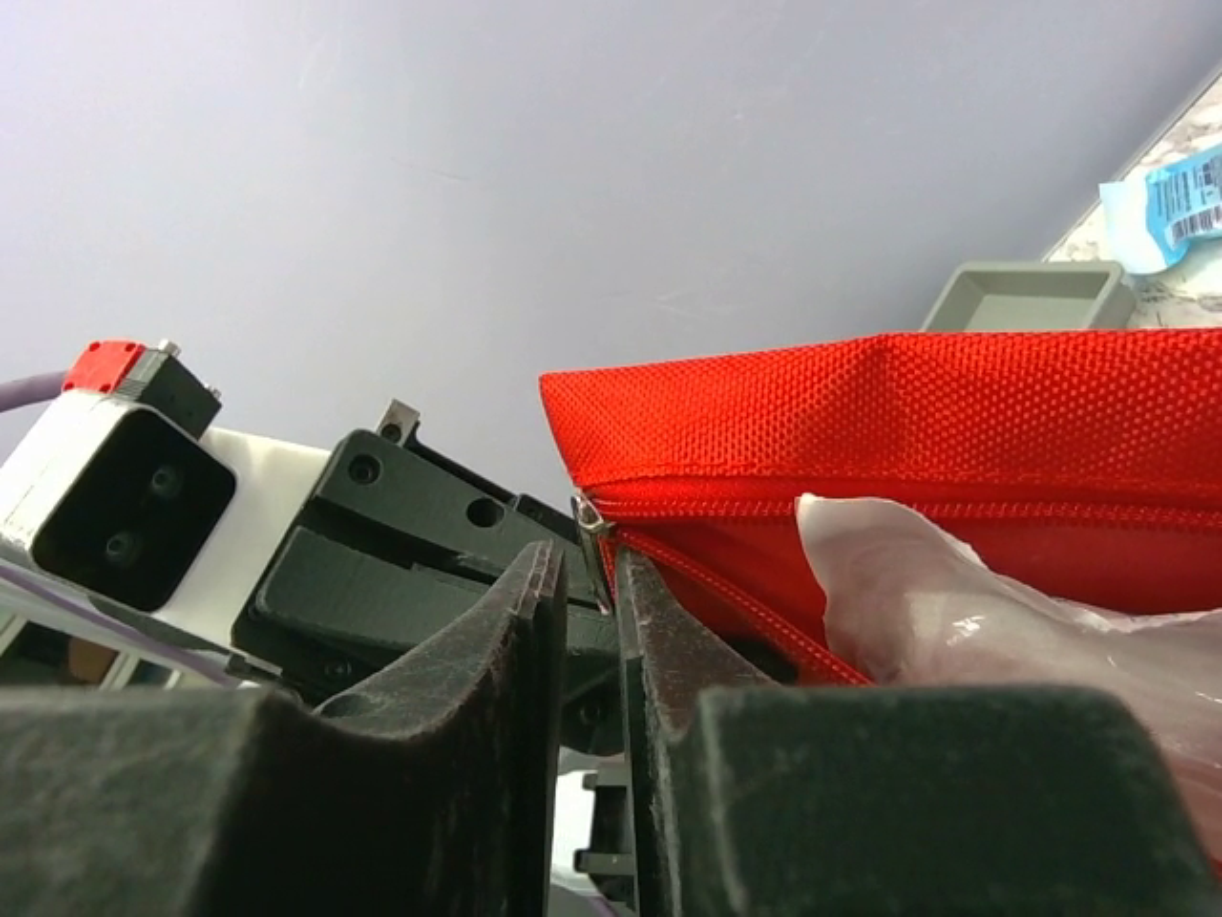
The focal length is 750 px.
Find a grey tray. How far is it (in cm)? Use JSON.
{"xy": [990, 295], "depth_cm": 59.7}
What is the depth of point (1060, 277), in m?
0.520
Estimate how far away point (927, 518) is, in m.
0.121
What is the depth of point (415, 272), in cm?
55.8
